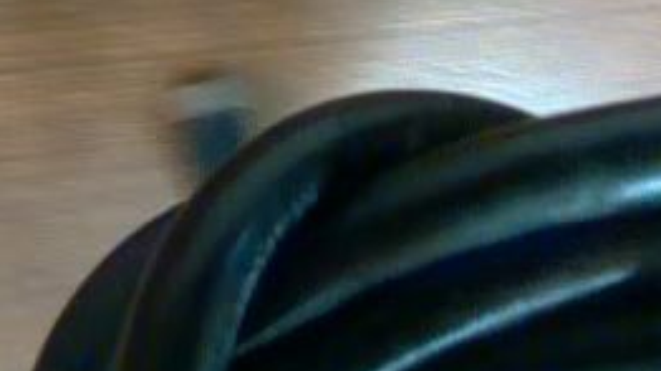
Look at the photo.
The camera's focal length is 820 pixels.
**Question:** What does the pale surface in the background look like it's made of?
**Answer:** It looks like wood, or something with a wood-grain finish.

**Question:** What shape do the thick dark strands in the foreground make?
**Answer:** They curve in rounded, overlapping loops.

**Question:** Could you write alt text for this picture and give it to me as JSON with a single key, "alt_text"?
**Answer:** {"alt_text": "Close-up of glossy black cable-like loops over a light brown wood-grain surface, with a small blurred object behind them."}

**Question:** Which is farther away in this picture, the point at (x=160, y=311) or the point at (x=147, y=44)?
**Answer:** the point at (x=147, y=44)

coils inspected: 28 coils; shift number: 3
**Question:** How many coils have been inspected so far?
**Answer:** So far, 28 coils have been inspected.

